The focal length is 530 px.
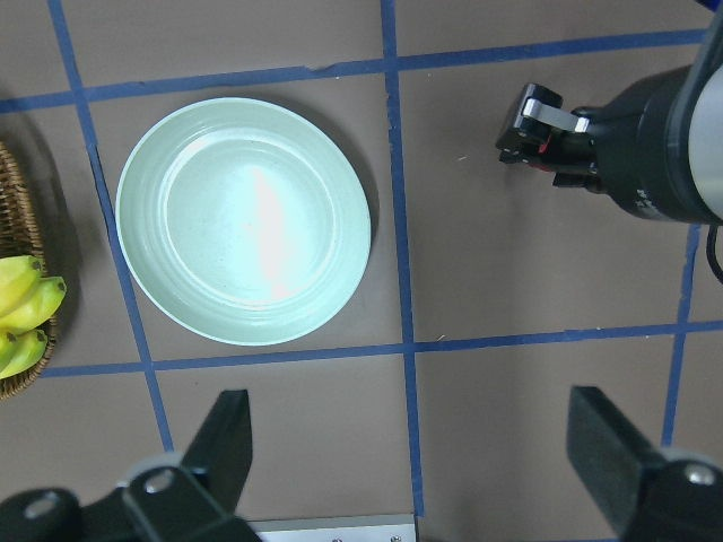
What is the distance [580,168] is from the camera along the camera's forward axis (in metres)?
0.300

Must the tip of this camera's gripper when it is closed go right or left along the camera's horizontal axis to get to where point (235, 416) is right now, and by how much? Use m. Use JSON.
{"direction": "left", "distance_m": 0.044}

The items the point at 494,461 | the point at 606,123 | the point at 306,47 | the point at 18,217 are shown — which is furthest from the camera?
the point at 494,461

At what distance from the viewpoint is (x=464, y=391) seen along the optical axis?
48.7 centimetres

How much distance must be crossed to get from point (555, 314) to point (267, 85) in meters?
0.303

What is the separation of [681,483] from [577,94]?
0.358 metres

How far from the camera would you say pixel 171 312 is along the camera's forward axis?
0.433m

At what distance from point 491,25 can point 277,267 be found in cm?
24.7

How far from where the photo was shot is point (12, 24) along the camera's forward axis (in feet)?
1.262

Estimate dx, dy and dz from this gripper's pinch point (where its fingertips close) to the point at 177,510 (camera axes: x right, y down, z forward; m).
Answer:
(-0.044, 0.002, -0.070)

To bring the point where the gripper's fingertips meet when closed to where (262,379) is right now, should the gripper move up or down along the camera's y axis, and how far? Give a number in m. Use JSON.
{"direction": "down", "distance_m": 0.063}

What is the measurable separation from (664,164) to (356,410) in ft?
1.159

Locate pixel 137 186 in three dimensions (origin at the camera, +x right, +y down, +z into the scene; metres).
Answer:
(-0.179, -0.063, 0.406)

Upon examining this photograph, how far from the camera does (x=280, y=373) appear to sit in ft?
1.586

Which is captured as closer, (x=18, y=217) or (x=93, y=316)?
(x=18, y=217)

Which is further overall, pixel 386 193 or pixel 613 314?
pixel 613 314

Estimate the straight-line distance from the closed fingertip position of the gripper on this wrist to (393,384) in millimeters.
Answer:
333

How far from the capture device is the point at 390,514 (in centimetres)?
53.9

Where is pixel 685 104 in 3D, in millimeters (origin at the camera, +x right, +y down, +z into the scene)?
(129, -68, 216)

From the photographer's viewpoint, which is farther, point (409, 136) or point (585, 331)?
point (585, 331)

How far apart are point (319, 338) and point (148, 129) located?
8.67 inches

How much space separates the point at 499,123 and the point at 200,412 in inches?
14.62

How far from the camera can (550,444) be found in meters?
0.507

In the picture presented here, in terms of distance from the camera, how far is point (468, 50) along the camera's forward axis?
0.385 m

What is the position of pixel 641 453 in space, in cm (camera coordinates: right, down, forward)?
(5.6, 3.8, 10.9)

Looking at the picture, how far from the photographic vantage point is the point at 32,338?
407mm

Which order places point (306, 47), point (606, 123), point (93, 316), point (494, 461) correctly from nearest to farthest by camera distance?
point (606, 123) < point (306, 47) < point (93, 316) < point (494, 461)
